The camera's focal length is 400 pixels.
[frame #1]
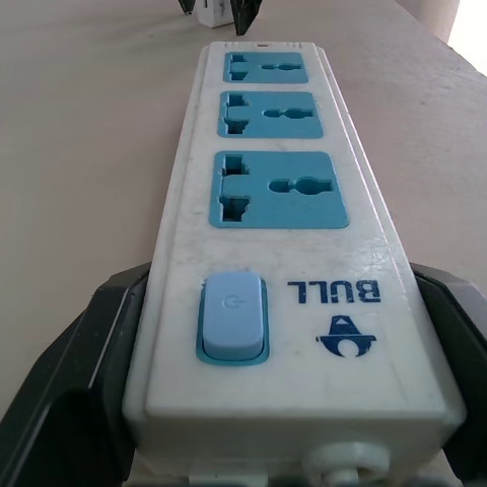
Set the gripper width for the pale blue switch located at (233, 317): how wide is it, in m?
0.011
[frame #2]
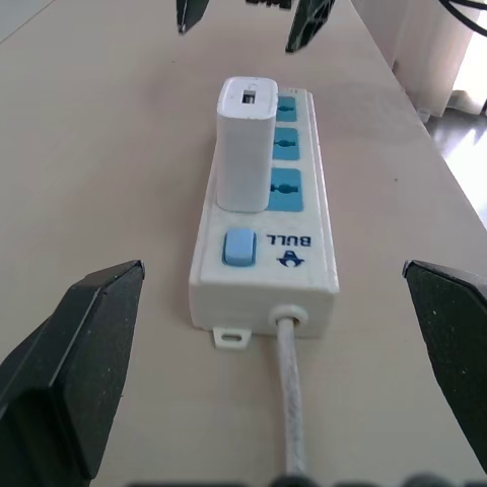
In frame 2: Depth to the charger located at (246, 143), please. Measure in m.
0.155
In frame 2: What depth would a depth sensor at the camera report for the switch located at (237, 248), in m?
0.159
